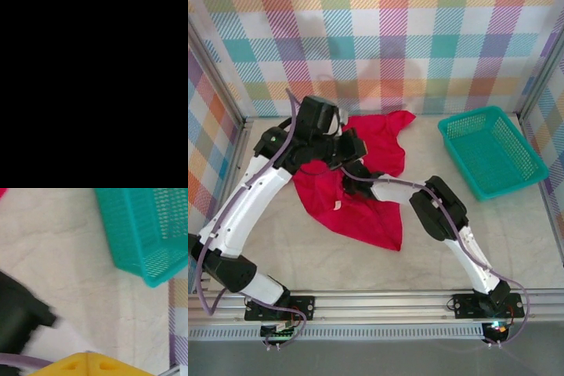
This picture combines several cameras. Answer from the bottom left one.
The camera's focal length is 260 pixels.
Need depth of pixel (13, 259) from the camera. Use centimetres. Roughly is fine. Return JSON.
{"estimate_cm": 42}
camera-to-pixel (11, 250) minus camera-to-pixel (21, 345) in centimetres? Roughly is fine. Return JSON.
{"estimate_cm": 23}
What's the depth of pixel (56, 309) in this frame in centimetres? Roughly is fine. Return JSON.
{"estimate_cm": 48}
